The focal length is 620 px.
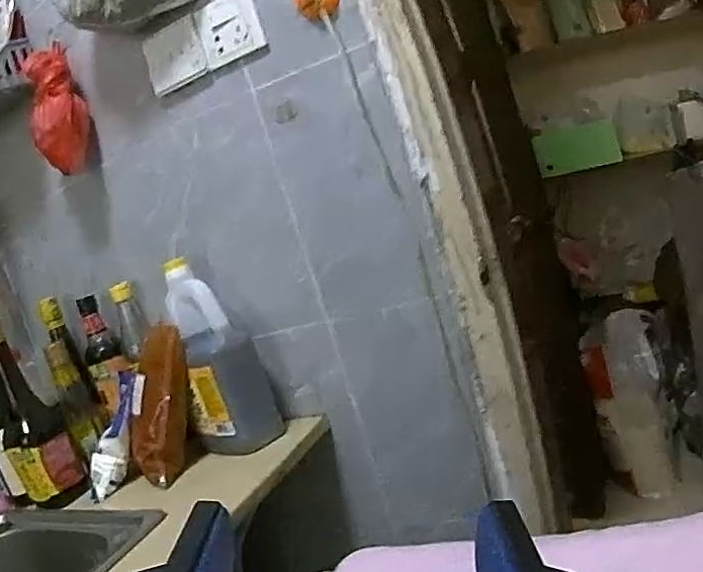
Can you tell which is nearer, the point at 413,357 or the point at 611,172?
the point at 413,357

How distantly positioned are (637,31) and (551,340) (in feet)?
3.414

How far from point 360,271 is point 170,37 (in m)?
0.391

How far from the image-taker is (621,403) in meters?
1.492

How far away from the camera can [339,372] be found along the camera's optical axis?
0.778 meters

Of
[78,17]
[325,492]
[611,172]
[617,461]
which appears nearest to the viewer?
[78,17]

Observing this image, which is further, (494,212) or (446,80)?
(494,212)

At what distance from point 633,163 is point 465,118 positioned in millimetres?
1218

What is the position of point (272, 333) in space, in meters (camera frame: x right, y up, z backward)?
(-0.102, -0.061, -0.802)

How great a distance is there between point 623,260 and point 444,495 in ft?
4.144

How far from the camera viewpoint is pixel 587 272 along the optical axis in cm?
169.6

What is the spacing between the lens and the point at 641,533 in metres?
0.359

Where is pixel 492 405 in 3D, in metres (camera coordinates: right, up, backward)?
(0.169, -0.141, -0.725)

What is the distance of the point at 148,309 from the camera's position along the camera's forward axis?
2.849 ft

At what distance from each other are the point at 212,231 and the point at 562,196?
132.8 centimetres

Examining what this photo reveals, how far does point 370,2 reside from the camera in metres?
0.657

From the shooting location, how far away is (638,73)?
171.9 centimetres

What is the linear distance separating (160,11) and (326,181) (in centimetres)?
30.7

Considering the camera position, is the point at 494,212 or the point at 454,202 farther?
the point at 494,212

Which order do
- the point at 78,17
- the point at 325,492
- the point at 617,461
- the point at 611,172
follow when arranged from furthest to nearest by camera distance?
the point at 611,172
the point at 617,461
the point at 325,492
the point at 78,17

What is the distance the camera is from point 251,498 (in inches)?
24.63

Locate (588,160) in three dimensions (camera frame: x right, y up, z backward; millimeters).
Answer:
(672, 371, -1669)

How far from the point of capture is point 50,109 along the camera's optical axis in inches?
30.01
